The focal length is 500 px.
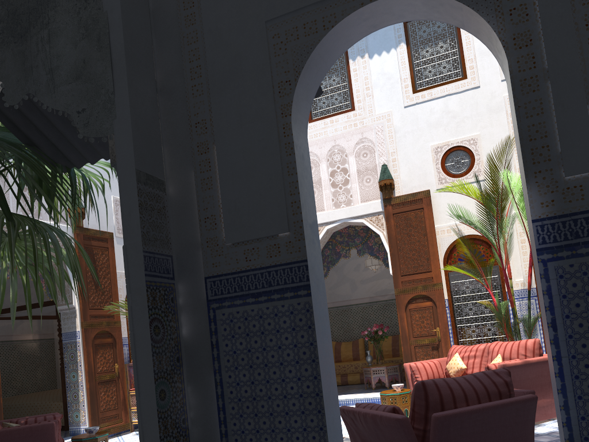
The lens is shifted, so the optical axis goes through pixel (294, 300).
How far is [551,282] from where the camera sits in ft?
4.80

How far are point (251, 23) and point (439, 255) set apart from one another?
15.2ft

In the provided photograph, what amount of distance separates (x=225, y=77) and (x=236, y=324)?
0.93 meters

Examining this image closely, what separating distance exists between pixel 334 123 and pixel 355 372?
3801 millimetres

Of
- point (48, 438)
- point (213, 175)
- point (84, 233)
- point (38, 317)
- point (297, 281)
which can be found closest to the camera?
point (297, 281)

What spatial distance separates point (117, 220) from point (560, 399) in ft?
20.6

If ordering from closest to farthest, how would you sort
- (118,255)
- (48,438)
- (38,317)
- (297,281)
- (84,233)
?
(297,281) → (48,438) → (84,233) → (118,255) → (38,317)

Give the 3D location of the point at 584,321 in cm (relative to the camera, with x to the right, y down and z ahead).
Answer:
(82, 6, 143)

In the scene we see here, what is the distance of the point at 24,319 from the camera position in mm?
8107

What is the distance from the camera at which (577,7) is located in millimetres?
1459

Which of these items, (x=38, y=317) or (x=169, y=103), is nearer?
(x=169, y=103)

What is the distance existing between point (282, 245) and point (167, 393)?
676 millimetres

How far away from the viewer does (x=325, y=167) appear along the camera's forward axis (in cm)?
664

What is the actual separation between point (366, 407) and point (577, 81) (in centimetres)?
174

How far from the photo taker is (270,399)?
1790 mm

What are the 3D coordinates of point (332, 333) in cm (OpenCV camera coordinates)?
(67, 58, 896)

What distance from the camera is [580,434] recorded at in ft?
4.68

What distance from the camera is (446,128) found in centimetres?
608

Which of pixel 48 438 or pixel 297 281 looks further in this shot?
pixel 48 438

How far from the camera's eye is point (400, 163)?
20.6ft

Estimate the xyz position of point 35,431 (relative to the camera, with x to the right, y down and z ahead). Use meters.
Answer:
(-1.74, 0.89, 3.40)

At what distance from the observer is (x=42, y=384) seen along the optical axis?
28.1ft

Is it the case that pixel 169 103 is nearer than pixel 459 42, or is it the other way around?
pixel 169 103
